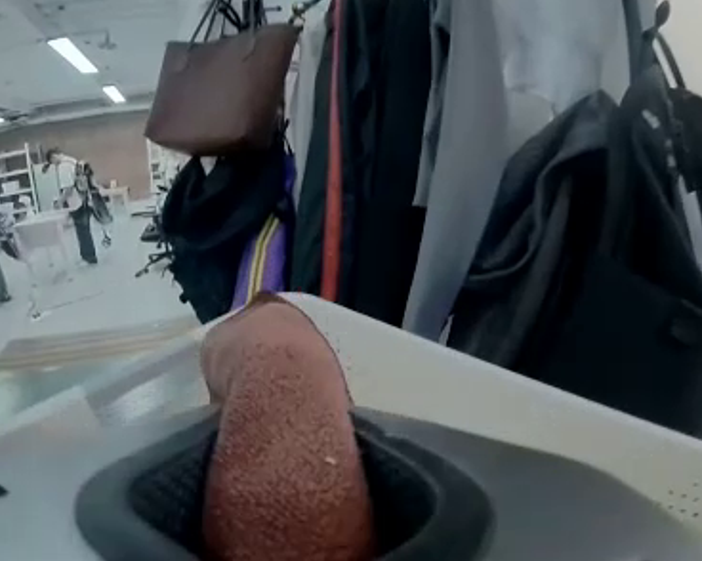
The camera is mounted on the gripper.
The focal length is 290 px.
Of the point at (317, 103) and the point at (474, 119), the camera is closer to the point at (474, 119).
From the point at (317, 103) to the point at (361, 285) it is 31.9 centimetres.
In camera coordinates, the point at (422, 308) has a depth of 36.6 centimetres.
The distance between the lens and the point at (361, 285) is 49.4 centimetres.
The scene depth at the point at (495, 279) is 36.7 centimetres.
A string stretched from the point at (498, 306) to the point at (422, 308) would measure 11.3 centimetres.
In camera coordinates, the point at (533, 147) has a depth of 33.8 centimetres.
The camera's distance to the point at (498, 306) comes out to 38.6 centimetres.
